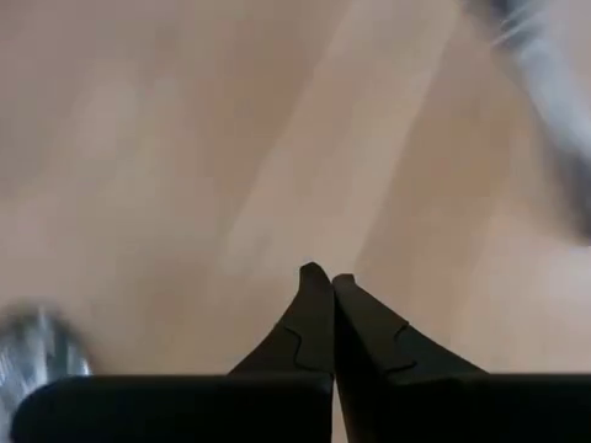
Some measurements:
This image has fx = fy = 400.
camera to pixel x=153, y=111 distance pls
around 13.0 cm

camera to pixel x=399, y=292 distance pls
around 14.4 cm

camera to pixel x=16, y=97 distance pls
around 11.9 cm

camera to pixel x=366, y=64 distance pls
around 15.8 cm

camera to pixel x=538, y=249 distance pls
around 16.7 cm

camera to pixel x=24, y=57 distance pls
around 12.1 cm

